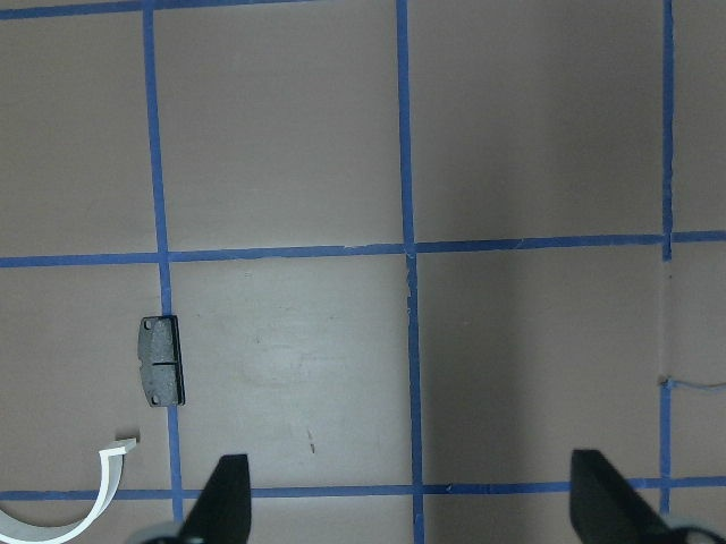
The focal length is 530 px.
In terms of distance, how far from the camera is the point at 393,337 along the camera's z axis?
0.512 meters

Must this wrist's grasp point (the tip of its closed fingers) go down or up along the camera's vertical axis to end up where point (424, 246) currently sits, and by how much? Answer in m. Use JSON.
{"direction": "up", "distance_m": 0.084}

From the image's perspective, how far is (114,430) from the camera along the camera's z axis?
52.7cm

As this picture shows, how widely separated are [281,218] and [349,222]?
0.066 metres

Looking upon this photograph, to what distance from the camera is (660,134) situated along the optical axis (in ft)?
1.610

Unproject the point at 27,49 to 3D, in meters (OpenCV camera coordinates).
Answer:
(-0.326, -0.217, 0.504)

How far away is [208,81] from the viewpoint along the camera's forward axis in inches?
19.71

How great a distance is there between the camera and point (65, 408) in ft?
1.730

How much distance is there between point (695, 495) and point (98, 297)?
61.9cm

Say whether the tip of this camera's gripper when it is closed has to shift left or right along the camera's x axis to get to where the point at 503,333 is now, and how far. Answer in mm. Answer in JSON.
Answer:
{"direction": "right", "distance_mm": 120}

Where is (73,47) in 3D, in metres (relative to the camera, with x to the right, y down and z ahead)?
(-0.281, -0.218, 0.502)

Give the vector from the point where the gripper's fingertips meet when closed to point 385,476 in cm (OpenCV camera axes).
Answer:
(0.6, 14.3, 36.1)

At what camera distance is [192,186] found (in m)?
0.508

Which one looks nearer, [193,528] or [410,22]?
[193,528]

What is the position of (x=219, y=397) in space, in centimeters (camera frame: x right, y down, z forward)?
(-14.5, 12.2, 52.2)

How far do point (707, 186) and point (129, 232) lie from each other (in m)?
0.553

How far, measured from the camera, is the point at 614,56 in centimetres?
48.7

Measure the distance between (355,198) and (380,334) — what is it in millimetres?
134

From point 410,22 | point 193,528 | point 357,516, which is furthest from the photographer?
point 357,516

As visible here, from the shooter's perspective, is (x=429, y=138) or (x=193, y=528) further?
(x=429, y=138)

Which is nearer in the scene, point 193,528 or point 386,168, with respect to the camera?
point 193,528

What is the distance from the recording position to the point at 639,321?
0.503 meters

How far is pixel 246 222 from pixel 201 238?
4.7 cm

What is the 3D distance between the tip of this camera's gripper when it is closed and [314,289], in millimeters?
359

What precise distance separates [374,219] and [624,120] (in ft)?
0.822

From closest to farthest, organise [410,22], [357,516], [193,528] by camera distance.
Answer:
[193,528]
[410,22]
[357,516]

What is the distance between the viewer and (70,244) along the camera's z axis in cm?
51.6
